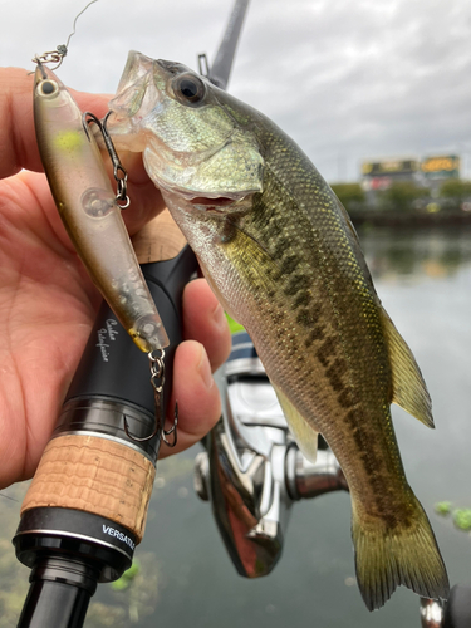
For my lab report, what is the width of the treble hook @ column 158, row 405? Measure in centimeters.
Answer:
I'd say 1.4 cm.
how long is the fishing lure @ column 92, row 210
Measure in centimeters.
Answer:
around 7.3 cm
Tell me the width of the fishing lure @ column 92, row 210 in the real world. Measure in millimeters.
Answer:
13 mm or so.
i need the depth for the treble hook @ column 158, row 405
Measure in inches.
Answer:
It's 5.9 in away.
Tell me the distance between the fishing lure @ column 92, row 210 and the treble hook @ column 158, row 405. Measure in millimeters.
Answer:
They're about 49 mm apart.
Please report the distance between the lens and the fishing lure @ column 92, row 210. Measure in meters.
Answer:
Depth: 0.142 m.
